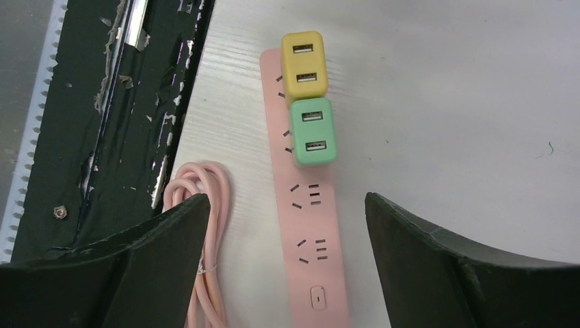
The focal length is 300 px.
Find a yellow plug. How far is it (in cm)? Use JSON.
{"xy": [305, 75], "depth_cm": 18.0}
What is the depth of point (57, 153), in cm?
25.1
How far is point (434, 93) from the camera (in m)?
0.247
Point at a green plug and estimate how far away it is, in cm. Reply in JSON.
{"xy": [310, 111], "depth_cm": 17.6}
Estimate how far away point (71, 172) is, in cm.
25.1
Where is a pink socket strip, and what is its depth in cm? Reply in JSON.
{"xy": [303, 184], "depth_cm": 22.2}
